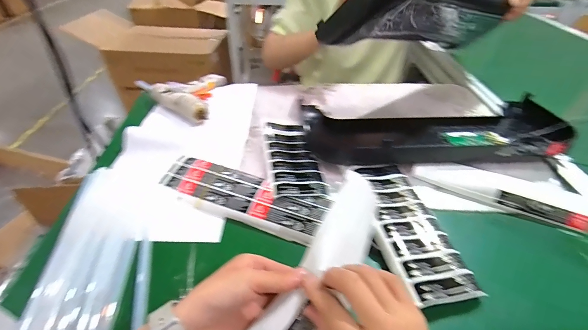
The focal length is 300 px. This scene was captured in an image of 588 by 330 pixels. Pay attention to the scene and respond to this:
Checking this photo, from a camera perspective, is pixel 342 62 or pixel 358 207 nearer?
pixel 358 207

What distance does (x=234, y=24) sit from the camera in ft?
5.822

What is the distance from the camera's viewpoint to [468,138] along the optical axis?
561 millimetres

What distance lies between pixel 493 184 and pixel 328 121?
309 mm

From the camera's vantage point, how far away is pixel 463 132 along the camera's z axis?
1.905ft

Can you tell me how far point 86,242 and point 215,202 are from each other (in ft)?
0.546

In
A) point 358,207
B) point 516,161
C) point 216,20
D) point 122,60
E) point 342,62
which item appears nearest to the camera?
point 358,207

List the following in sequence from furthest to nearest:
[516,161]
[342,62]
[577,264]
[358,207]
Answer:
[342,62], [516,161], [577,264], [358,207]

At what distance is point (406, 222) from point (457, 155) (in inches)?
7.20

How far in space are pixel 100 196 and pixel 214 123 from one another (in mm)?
290

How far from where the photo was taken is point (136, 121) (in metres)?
0.641

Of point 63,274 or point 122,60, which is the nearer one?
point 63,274

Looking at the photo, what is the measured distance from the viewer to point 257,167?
530mm

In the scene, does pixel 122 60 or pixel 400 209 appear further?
pixel 122 60

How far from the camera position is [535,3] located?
1.642 metres

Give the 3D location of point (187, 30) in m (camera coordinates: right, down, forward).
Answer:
(-0.862, -1.093, 2.453)

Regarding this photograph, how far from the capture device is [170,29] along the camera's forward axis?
2465mm

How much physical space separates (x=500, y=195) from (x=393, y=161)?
16.3cm

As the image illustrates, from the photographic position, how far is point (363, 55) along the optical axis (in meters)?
0.927

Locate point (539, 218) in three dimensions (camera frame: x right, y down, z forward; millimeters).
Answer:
(362, 79, 447)

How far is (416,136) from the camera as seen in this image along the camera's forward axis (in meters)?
0.622

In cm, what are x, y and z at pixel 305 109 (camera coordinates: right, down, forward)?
(2.3, -11.3, 61.8)

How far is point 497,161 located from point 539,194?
0.091 m
